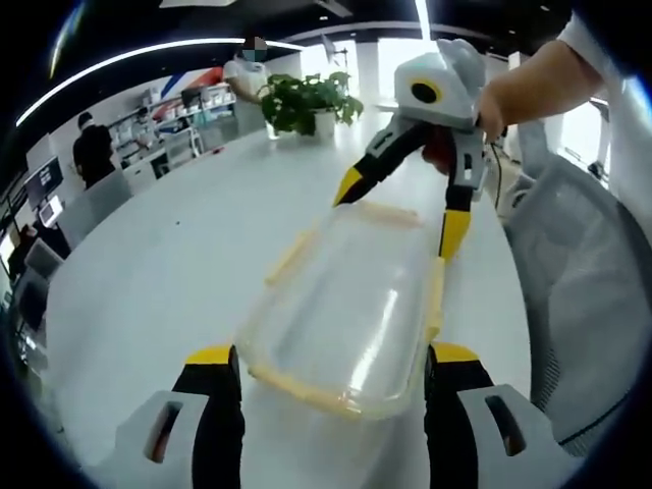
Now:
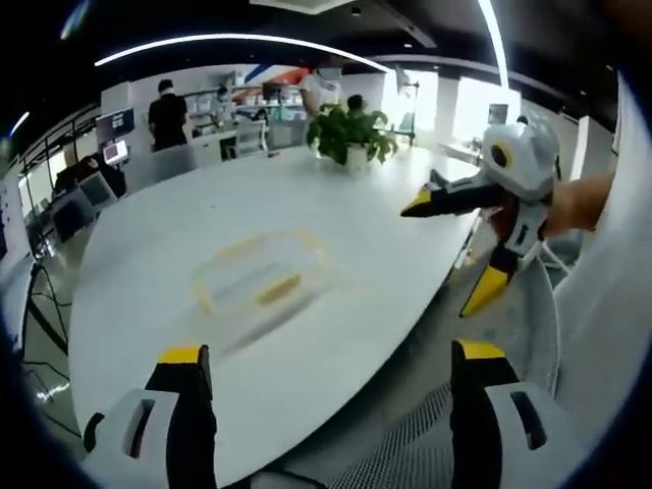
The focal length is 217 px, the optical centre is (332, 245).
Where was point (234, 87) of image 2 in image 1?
[152, 105]
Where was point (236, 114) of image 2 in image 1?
[160, 132]
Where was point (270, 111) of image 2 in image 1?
[193, 119]
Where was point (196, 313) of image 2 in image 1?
[258, 409]
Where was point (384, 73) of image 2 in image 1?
[300, 52]
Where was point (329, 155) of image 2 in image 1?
[290, 129]
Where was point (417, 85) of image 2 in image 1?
[345, 51]
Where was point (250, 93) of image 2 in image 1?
[168, 107]
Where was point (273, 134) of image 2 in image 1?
[204, 139]
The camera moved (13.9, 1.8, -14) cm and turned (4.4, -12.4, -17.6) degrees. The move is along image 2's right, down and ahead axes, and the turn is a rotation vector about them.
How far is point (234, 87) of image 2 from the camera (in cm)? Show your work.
In image 1: (152, 105)
Lens distortion: too large to triangulate
Depth by eye: about 363.2 cm
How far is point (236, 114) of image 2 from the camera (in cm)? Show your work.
In image 1: (160, 132)
Lens distortion: too large to triangulate
Depth by eye: about 395.9 cm
